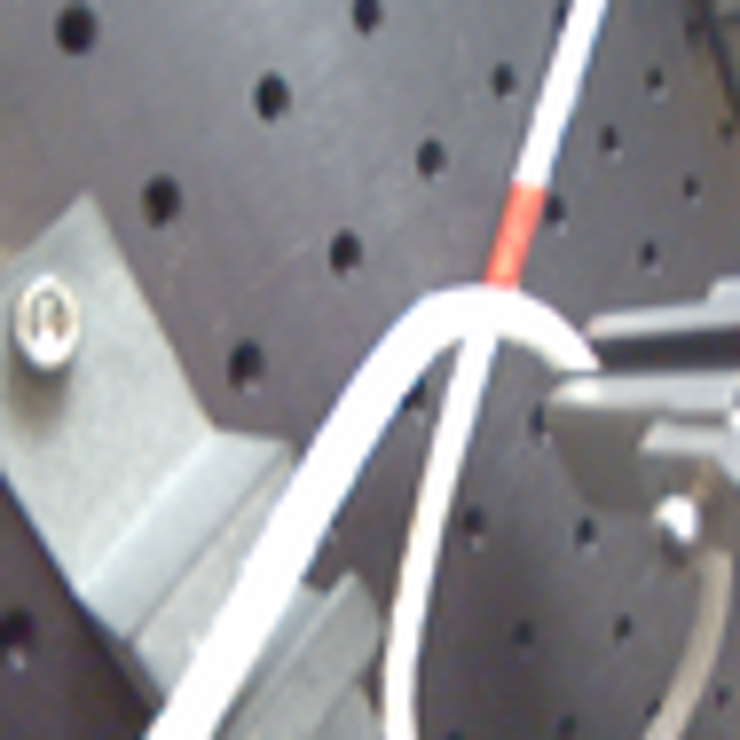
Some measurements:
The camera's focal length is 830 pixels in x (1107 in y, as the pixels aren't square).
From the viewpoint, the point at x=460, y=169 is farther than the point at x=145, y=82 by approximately 37 mm.
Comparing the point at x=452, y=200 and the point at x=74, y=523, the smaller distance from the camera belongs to the point at x=74, y=523.
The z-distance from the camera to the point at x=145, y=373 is 123 mm.
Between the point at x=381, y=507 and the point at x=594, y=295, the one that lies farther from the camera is the point at x=594, y=295.
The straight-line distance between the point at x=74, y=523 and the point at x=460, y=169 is 91 mm.
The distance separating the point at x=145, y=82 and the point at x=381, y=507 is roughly 70 mm.
